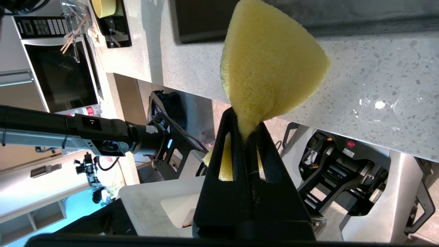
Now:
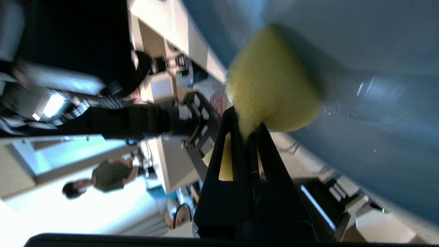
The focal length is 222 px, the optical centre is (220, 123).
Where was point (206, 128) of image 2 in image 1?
[171, 142]
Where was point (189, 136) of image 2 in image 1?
[156, 150]
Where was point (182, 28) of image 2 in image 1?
[144, 62]
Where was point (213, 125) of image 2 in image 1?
[178, 138]
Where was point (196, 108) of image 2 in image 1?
[161, 126]
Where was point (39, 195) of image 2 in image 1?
out of view
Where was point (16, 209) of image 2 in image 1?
out of view
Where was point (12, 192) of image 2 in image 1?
out of view
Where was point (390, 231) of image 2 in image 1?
[372, 234]
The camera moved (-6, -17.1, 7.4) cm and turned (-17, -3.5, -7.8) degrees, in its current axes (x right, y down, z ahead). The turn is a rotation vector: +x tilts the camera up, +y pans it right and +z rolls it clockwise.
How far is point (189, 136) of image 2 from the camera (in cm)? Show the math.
In image 1: (156, 150)
Lens distortion: small
Without the rotation = (156, 150) rotated by (17, 3.5, 7.8) degrees = (171, 76)
Shift in y = 76 - 136 = -60 px
Pixels from centre = 76 - 123 = -47 px
Depth = (focal length × move down - pixels from centre × move ahead) / shift = (222 × (-17.1) - (-47) × 7.4) / (-60) = (-3796.2 - (-347.8)) / (-60) = -3448.4 / (-60) = 57.5 cm
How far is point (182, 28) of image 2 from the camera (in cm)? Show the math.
In image 1: (144, 62)
Lens distortion: small
Without the rotation = (144, 62) rotated by (17, 3.5, 7.8) degrees = (164, -26)
Shift in y = -26 - 28 = -54 px
Pixels from centre = -26 - 123 = -149 px
Depth = (focal length × move down - pixels from centre × move ahead) / shift = (222 × (-17.1) - (-149) × 7.4) / (-54) = (-3796.2 - (-1102.6)) / (-54) = -2693.6 / (-54) = 49.9 cm
